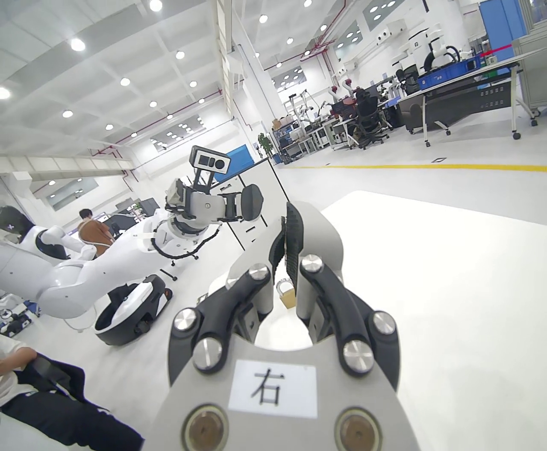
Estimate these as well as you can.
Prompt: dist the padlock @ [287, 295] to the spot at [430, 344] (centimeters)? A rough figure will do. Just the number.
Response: 23

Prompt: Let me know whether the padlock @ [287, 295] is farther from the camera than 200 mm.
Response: Yes

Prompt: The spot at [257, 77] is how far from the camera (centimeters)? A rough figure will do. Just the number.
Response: 509

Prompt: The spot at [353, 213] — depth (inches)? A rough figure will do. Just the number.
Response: 23

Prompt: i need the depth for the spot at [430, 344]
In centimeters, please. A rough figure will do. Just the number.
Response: 22

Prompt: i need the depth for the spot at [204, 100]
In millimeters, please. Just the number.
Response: 6212

